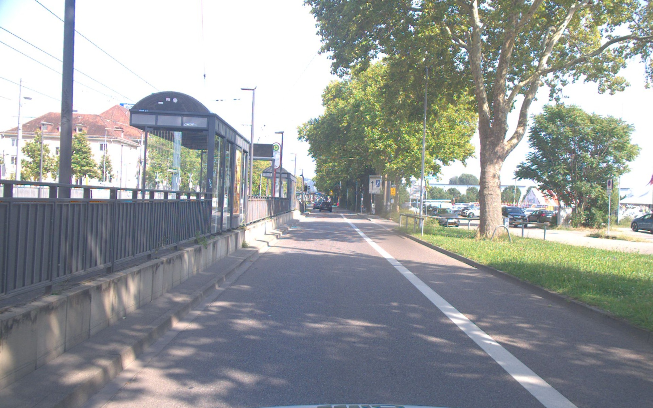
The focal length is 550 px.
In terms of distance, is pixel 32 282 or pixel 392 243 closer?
pixel 32 282

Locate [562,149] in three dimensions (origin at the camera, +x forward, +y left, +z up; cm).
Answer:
(4245, -1783, 375)

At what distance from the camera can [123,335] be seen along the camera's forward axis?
216 inches

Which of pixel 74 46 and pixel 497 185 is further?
pixel 497 185

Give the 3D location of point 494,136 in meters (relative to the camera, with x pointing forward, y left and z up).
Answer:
(22.36, -6.61, 2.49)

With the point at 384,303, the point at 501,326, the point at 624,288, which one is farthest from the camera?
the point at 624,288

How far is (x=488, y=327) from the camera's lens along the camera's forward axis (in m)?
6.58

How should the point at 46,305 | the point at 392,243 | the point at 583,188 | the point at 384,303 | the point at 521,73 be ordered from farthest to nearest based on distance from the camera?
the point at 583,188 > the point at 521,73 > the point at 392,243 > the point at 384,303 > the point at 46,305

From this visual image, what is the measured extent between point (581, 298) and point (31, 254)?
7.23 metres

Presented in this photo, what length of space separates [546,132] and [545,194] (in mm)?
5412

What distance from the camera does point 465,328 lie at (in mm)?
6557

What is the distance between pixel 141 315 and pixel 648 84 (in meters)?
24.4

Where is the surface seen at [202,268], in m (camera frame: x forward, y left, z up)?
(10.33, 2.43, -1.22)

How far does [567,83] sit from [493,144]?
785 cm

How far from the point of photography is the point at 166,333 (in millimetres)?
6092

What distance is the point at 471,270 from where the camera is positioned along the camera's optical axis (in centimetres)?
1203

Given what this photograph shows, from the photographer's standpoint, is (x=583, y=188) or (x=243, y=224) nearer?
(x=243, y=224)

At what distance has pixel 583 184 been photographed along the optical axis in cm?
4002

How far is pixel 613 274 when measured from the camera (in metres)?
9.63

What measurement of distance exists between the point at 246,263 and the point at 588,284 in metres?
7.09

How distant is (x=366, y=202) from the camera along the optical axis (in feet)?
245

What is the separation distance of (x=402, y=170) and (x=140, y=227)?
149ft

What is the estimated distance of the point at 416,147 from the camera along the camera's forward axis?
49.9m
